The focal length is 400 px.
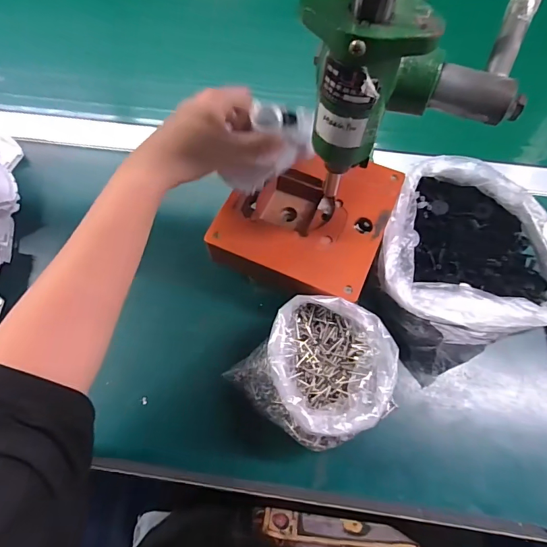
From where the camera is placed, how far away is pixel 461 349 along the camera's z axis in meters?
0.371

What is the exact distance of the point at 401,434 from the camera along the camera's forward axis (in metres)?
0.368

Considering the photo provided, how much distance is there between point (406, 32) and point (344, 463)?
333 millimetres

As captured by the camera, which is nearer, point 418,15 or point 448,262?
point 418,15

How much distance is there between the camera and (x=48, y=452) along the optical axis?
0.245 meters

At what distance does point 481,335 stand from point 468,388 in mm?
56

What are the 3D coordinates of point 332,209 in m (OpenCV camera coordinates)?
(0.058, -0.063, 0.392)

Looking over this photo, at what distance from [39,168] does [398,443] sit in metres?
0.519

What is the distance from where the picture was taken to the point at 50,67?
25.31 inches

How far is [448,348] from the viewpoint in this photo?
36.6 cm

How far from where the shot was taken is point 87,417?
295 millimetres

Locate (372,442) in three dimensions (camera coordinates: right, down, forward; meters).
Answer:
(0.090, 0.152, 0.366)

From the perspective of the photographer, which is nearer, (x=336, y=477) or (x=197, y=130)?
(x=197, y=130)

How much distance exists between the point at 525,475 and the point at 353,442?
0.149 meters

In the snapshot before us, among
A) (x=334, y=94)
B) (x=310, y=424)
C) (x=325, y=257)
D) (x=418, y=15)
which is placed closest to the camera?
(x=418, y=15)

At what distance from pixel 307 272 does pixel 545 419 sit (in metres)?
0.258

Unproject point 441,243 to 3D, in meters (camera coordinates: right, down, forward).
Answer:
(0.179, -0.033, 0.425)

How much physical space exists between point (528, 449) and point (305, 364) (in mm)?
218

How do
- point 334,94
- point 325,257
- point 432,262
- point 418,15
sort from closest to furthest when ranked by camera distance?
point 418,15
point 334,94
point 325,257
point 432,262

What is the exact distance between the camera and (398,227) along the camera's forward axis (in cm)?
39.2

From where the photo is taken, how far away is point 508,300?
376mm

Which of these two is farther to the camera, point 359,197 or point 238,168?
point 359,197

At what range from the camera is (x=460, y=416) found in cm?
37.6
